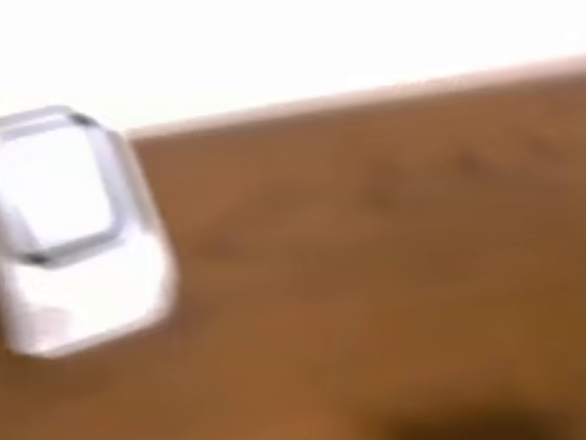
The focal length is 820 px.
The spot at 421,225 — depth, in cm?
61.3
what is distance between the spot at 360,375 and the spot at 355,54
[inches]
9.8
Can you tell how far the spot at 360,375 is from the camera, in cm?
52.3
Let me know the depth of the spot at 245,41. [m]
0.571
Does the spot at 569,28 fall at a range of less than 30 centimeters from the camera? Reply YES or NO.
NO
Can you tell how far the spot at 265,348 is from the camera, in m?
0.518
